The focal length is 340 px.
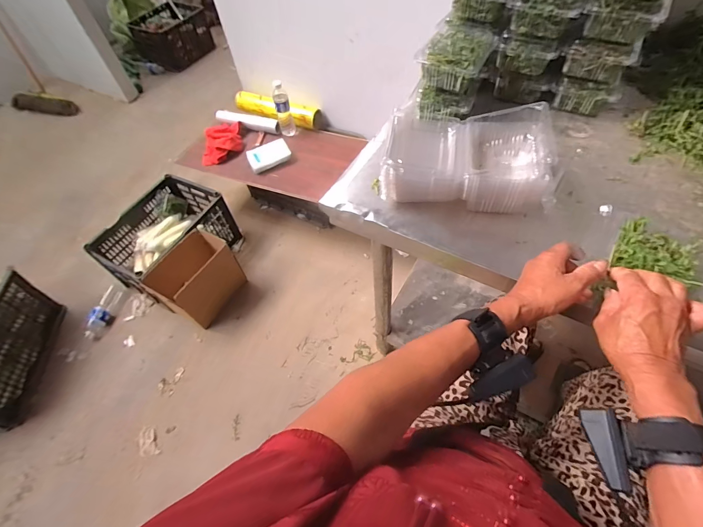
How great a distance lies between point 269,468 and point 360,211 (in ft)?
1.320

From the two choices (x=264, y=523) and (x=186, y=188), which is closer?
(x=264, y=523)

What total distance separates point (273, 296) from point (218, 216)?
39.3 centimetres

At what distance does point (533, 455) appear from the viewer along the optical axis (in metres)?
0.457

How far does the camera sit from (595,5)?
0.540 metres

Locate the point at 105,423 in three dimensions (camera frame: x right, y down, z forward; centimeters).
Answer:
(-84.3, 55.0, 117.9)

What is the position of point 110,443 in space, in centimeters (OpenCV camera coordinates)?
(-80.0, 59.7, 114.1)

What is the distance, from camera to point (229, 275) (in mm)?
1348

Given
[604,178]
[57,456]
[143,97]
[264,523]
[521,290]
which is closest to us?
[264,523]

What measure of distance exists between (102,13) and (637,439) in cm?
257.4

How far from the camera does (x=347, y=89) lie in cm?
148.6

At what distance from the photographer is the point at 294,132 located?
4.954 ft

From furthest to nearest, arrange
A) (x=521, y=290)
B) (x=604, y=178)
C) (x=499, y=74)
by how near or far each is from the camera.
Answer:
(x=499, y=74), (x=604, y=178), (x=521, y=290)

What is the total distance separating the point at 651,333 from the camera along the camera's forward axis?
0.328 metres

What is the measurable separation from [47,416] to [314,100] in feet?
5.152

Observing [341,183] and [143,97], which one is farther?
[143,97]

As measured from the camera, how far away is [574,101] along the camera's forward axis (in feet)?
2.130

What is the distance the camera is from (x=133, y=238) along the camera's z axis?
1.404 meters

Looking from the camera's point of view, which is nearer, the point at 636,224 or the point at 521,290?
the point at 521,290

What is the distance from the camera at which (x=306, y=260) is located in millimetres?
1510

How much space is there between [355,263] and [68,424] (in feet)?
3.816

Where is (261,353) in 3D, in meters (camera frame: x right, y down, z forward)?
(-0.333, 0.333, 1.267)

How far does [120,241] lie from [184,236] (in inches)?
11.99
